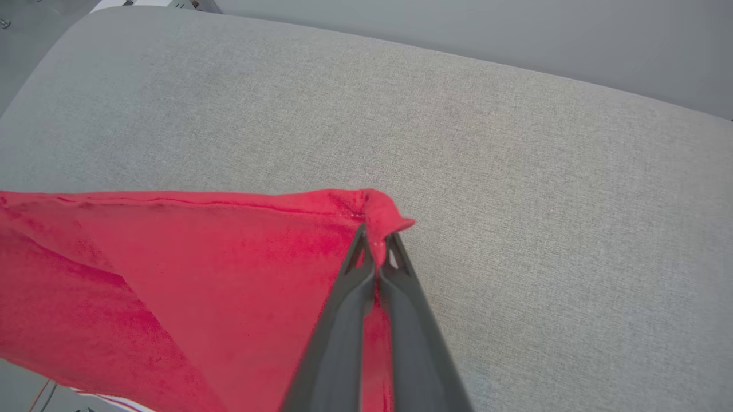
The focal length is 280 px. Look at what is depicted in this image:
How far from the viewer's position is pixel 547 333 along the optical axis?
0.22 metres

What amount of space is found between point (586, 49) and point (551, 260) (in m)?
0.38

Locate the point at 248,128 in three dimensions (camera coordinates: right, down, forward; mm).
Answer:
(-130, -84, 310)

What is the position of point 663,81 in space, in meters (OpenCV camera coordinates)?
(0.450, -0.186, 0.399)

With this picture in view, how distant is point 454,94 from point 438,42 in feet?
0.91

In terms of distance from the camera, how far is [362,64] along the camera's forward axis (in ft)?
1.08

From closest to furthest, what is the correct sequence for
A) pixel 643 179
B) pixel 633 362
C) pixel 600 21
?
pixel 633 362
pixel 643 179
pixel 600 21

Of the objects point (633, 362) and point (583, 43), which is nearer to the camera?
point (633, 362)

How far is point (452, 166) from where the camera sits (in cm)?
27.1

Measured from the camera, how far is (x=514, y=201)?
0.26 metres

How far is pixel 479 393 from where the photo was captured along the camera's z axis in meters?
0.22

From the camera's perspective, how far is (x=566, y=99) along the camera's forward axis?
29.1 cm

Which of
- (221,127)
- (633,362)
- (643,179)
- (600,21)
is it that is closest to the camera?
(633,362)

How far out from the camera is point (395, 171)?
0.901ft

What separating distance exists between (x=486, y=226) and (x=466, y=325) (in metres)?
0.09

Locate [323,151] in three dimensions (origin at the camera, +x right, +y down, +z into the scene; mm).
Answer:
(-43, -55, 290)

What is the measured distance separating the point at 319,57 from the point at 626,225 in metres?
0.36

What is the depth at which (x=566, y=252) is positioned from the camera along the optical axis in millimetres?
238

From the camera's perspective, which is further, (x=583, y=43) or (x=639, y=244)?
(x=583, y=43)

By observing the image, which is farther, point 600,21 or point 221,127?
point 600,21

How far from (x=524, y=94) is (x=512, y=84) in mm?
18

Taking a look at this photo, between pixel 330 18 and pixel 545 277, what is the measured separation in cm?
59.8

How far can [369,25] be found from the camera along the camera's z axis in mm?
545
